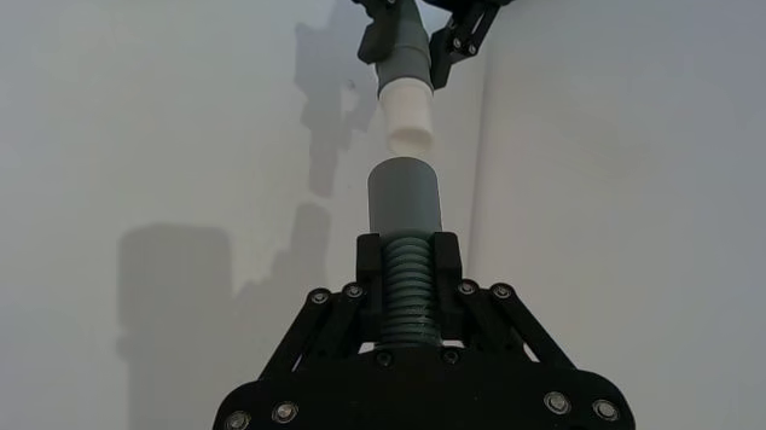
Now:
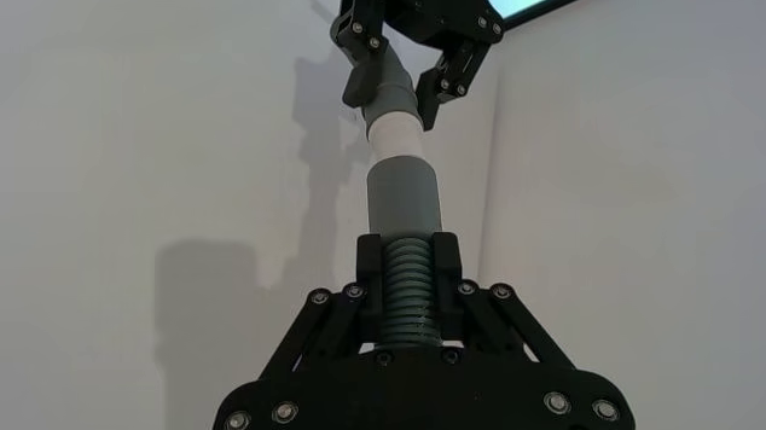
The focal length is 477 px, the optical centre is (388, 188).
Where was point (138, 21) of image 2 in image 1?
out of view
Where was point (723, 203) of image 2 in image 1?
[708, 177]
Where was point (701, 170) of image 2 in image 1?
[687, 146]
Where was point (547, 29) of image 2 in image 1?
[538, 7]
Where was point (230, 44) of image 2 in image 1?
[231, 6]
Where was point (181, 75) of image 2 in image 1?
[184, 35]
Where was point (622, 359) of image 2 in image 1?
[611, 326]
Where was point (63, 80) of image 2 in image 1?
[66, 34]
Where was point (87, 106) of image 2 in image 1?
[91, 62]
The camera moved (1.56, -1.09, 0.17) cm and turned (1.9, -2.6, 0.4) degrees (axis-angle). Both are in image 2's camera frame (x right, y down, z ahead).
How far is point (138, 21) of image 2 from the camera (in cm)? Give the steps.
Match in image 1: out of view, so can't triangulate
Estimated depth ≈ 25.7 cm
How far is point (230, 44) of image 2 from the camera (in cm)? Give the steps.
Match in image 1: (231, 6)
Lens distortion: small
Without the rotation = (231, 6) rotated by (-1.9, 2.6, -0.4) degrees = (255, 27)
Shift in x = 255 - 230 = 25 px
Pixels from centre = 255 - 388 = -133 px
Depth = (focal length × move right - pixels from centre × move ahead) / shift = (477 × 1.56 - (-133) × 0.17) / 25 = (744.12 - (-22.61)) / 25 = 766.73 / 25 = 30.7 cm
